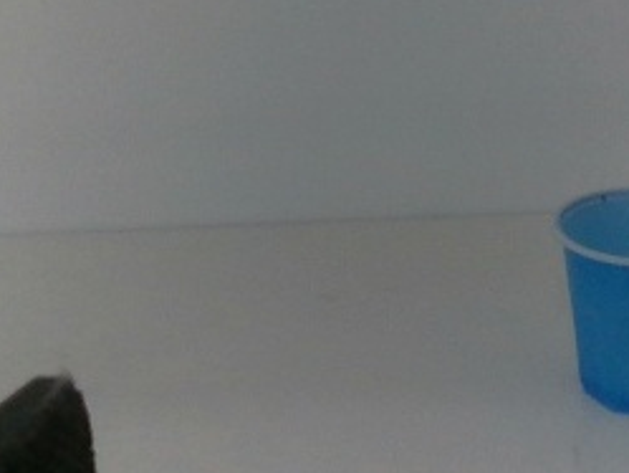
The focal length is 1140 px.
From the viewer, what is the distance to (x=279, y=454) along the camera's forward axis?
463 mm

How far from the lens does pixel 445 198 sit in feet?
2.17

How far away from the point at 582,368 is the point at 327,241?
207mm

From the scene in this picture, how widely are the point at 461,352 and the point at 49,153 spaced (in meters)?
0.28

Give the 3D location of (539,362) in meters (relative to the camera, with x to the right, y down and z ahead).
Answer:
(0.101, 0.056, 0.511)

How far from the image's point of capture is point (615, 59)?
61.7 cm

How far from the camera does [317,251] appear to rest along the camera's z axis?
2.098 feet

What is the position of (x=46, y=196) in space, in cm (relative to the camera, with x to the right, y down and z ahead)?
(-15.6, -2.4, 67.4)

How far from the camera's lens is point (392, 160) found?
65.2 cm

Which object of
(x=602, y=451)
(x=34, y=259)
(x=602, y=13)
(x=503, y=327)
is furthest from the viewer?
(x=34, y=259)

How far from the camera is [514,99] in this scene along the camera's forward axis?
63.1cm

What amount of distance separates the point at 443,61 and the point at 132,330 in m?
0.22

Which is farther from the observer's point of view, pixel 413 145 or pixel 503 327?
pixel 413 145

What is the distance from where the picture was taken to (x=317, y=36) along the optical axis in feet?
2.04

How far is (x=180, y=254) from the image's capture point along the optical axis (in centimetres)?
64.9

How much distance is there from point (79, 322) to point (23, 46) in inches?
6.37

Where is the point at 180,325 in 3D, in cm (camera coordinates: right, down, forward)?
(-6.6, 4.3, 57.2)

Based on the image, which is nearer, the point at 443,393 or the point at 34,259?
the point at 443,393

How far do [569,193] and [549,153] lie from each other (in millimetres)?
28

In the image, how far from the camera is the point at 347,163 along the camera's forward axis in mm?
655

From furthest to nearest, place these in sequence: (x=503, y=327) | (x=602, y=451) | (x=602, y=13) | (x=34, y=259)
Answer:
(x=34, y=259)
(x=602, y=13)
(x=503, y=327)
(x=602, y=451)

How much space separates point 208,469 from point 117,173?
25.4 cm
